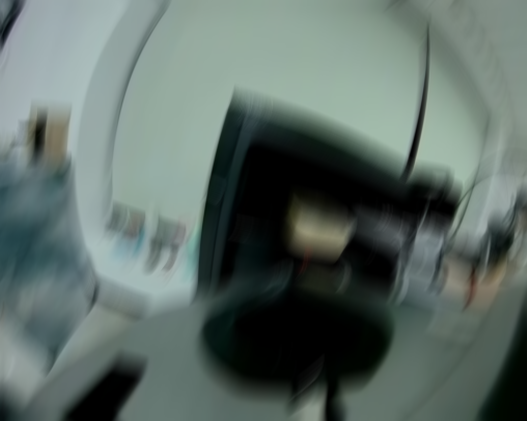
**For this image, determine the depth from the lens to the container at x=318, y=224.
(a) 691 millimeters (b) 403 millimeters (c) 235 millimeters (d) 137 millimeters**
(c)

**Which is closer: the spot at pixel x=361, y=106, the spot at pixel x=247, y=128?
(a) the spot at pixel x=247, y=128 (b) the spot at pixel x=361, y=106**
(a)

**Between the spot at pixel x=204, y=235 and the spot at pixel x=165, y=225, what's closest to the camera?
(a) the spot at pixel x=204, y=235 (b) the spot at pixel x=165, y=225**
(a)

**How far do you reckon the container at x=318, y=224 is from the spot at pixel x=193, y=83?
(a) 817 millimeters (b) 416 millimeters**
(a)

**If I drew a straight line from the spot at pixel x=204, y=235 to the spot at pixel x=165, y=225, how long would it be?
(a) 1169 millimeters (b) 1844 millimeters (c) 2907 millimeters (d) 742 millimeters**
(d)

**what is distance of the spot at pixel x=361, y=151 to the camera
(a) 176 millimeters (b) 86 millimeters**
(a)

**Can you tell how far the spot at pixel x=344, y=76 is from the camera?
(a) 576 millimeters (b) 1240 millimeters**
(a)

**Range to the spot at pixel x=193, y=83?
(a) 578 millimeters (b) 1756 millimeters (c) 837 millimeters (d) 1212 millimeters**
(a)

